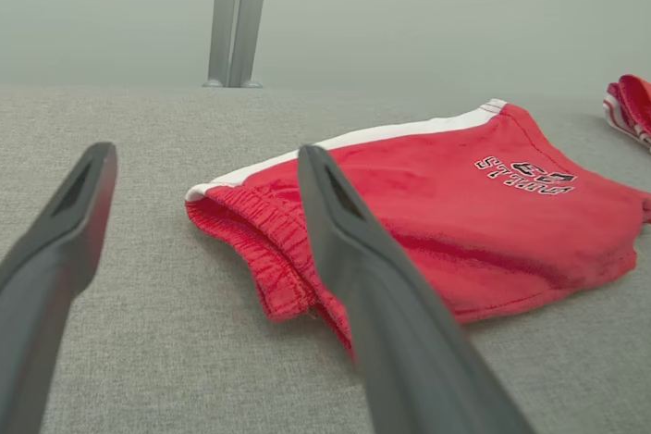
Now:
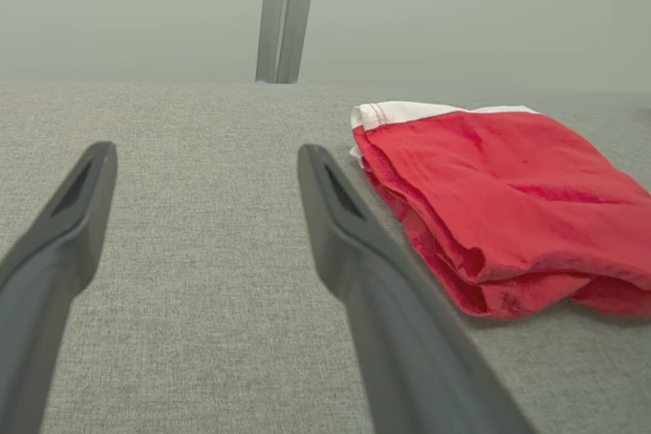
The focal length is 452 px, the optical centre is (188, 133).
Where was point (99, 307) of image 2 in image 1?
hidden
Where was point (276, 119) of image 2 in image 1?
[224, 131]
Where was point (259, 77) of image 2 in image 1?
[211, 76]
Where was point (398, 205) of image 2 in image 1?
hidden
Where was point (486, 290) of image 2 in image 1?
hidden
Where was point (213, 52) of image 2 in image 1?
[163, 49]
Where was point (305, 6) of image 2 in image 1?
[257, 3]
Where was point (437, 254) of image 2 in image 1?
hidden
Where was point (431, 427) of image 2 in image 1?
on the gripper
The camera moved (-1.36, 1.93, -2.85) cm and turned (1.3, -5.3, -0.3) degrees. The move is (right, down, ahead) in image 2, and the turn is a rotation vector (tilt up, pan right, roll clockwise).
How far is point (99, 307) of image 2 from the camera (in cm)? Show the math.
In image 1: hidden, so can't triangulate
Estimated depth: about 23.3 cm
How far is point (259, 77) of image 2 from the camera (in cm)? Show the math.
In image 1: (211, 76)
Lens distortion: small
Without the rotation = (211, 76) rotated by (-1.3, 5.3, 0.3) degrees = (253, 86)
Parallax in y = 86 - 77 = 9 px, too small to triangulate
Estimated depth: about 80.5 cm
